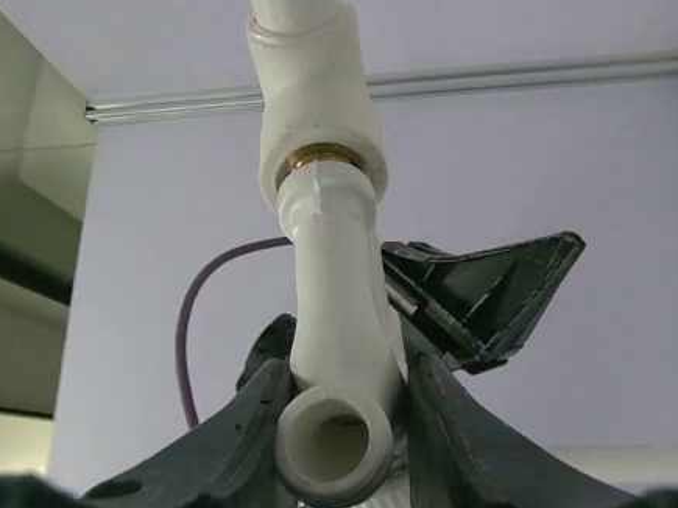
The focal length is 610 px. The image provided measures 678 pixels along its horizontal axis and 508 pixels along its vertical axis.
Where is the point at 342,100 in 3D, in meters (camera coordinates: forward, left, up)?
(0.188, -0.001, 0.046)

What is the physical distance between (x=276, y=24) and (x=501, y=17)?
702mm

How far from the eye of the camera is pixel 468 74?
902mm

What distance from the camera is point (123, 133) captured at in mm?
1004

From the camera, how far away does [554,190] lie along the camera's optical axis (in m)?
0.843

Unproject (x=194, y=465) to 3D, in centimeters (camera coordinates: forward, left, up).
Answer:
(7.9, 1.9, -2.8)

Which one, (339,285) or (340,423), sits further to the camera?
(339,285)

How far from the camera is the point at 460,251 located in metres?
0.836

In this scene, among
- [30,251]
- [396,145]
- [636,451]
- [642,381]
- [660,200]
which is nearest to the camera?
[636,451]

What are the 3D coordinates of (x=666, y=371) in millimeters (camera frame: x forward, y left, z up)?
(736, -411, -147)

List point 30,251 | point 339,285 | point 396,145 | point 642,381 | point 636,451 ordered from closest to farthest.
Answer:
point 339,285 < point 636,451 < point 642,381 < point 396,145 < point 30,251

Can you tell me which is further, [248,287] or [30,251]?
[30,251]

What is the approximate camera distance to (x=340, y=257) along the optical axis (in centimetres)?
14.6

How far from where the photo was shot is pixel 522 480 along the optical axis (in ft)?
0.231

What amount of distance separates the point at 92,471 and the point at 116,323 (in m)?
0.208

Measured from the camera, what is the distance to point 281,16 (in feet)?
0.603

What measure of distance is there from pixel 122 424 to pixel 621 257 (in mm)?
716

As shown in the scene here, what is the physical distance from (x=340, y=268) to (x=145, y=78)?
905 mm

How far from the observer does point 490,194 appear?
85.7cm

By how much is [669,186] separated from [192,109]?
71.2 cm

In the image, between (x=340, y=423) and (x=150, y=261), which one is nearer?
(x=340, y=423)

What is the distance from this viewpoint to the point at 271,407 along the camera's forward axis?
0.104 metres

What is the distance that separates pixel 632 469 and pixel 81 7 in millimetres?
822
